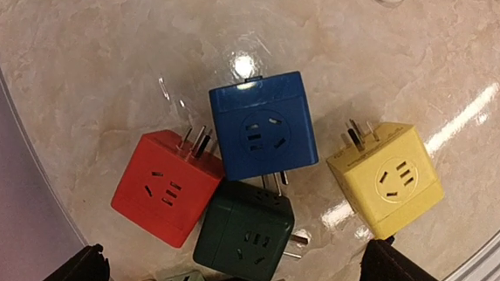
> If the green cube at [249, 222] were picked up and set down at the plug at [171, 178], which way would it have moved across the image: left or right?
left
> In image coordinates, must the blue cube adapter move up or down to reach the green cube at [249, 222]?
down
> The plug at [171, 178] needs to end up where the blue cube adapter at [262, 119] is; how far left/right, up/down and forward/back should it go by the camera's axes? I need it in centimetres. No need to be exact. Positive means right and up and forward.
6, 4, -1
